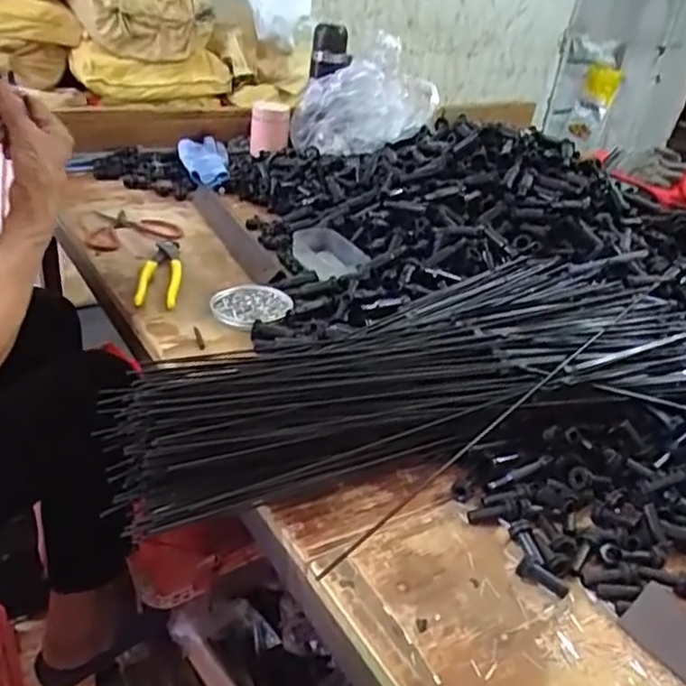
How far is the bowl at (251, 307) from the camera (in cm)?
79.5
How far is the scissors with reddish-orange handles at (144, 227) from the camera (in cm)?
96.0
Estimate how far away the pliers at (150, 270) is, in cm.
84.6
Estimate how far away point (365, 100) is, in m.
1.135
